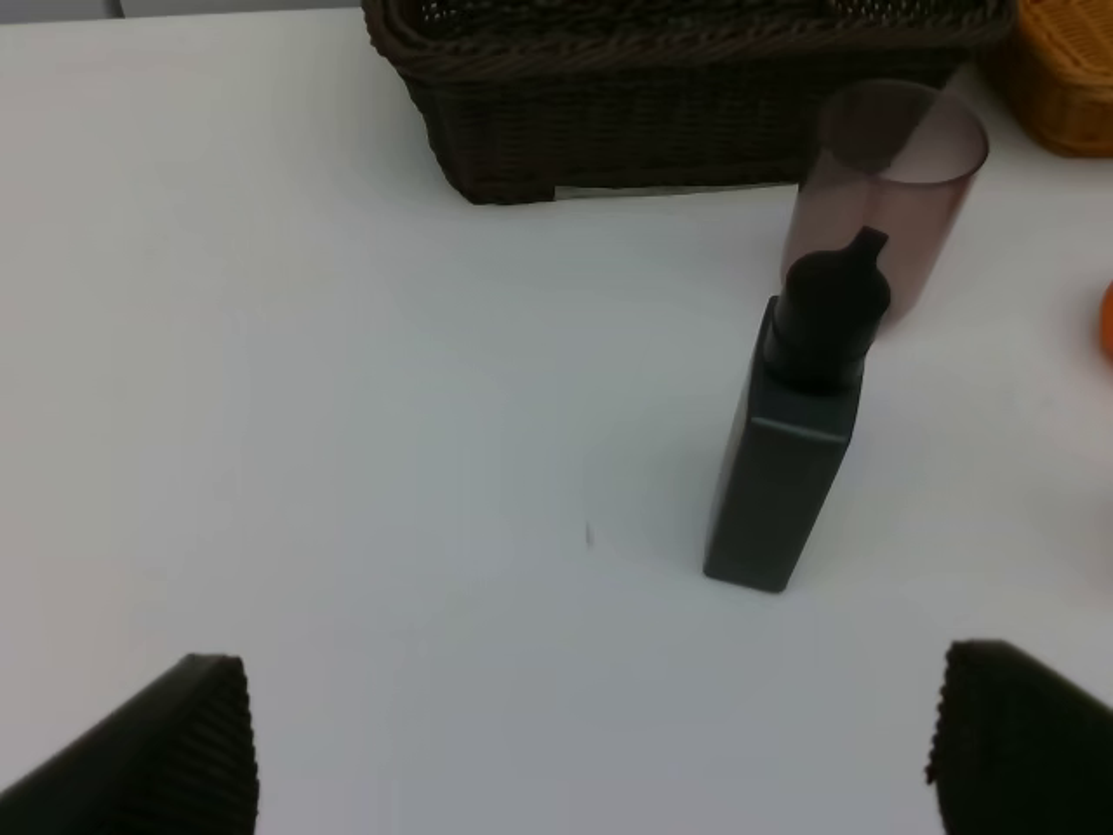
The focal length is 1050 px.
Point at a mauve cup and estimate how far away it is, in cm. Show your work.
Pixel: (901, 152)
Edge pixels: (814, 165), (953, 220)
Size in pixels = sqrt((953 - 814)**2 + (220 - 165)**2) = 149 px
Actual size ~ 6.2 cm
Depth = focal length * actual size / size in pixels = 1050 * 6.2 / 149 = 43.7 cm
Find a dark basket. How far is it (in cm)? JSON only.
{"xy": [543, 96], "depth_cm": 47.0}
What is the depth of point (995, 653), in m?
0.113
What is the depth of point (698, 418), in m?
0.462
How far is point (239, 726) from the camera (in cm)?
11.9
